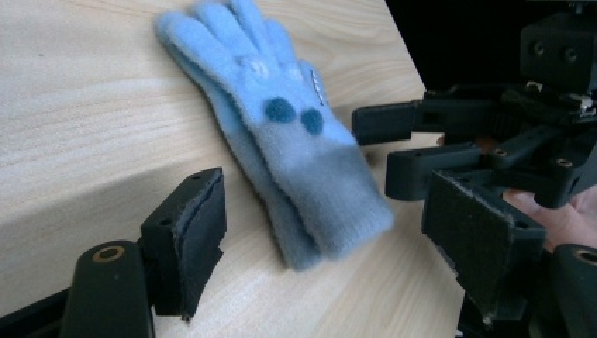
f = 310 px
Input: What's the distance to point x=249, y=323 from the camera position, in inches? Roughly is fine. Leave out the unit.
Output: 4
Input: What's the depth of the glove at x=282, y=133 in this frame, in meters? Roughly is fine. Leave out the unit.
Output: 0.12
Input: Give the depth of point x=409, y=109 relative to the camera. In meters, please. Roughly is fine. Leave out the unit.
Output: 0.19
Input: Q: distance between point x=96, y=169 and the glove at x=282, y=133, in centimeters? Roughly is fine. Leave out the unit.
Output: 7
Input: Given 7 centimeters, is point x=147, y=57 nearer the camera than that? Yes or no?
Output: No.
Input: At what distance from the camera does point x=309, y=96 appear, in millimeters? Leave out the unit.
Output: 146
